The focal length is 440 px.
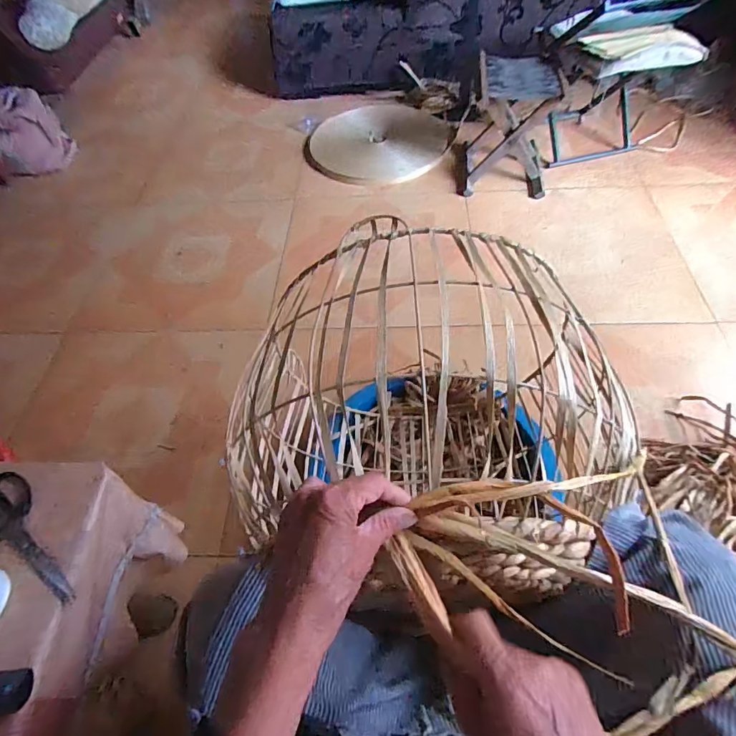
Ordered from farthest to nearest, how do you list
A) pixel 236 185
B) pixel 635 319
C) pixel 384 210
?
pixel 236 185 → pixel 384 210 → pixel 635 319

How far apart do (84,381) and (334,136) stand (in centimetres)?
122.3

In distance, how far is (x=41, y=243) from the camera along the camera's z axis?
1445mm

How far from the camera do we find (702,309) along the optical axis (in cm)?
110.8

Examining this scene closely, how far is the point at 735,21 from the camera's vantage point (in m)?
1.56

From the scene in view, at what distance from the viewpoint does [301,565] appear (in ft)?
1.03

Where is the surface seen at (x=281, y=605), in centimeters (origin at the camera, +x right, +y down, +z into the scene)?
(-6.0, 16.5, 30.7)

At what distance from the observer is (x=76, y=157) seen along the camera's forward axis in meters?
1.75

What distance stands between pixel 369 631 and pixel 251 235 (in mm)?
1209

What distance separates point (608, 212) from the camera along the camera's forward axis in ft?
4.49

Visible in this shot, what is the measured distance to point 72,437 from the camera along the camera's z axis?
3.483ft

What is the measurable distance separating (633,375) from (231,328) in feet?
3.52

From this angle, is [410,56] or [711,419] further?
[410,56]

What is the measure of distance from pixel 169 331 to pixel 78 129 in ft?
4.41

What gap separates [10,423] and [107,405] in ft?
0.80

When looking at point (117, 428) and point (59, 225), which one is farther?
point (59, 225)

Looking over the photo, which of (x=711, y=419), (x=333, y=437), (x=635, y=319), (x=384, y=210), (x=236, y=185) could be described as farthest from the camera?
(x=236, y=185)

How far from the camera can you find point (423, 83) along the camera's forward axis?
1.77m

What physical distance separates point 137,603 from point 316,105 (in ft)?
6.17

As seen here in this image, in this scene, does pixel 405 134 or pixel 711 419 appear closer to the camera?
pixel 711 419

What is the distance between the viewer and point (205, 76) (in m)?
2.11

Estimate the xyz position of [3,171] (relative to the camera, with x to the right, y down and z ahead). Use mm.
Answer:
(-1339, -723, 1629)

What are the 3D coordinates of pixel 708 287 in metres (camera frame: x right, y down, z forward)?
(1.001, -0.237, 1.303)
